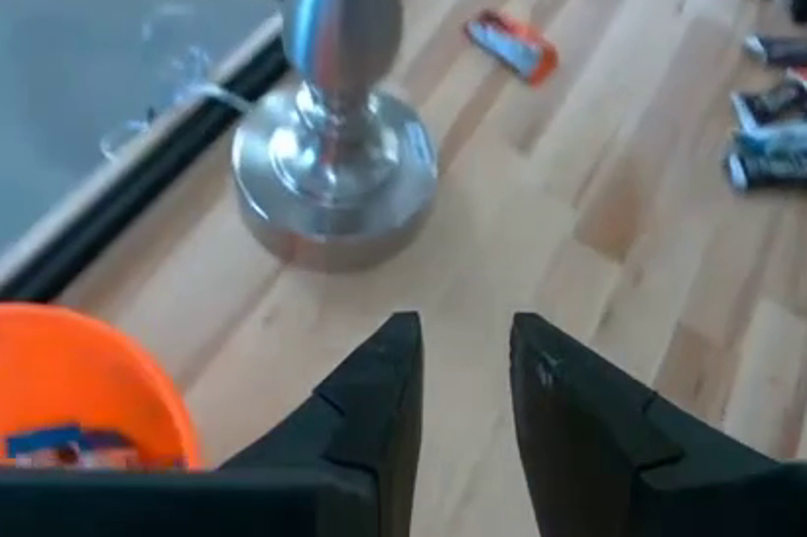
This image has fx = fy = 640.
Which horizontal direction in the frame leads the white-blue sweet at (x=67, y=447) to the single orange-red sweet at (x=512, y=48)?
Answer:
right
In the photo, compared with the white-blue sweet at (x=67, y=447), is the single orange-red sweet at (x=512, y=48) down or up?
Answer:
up
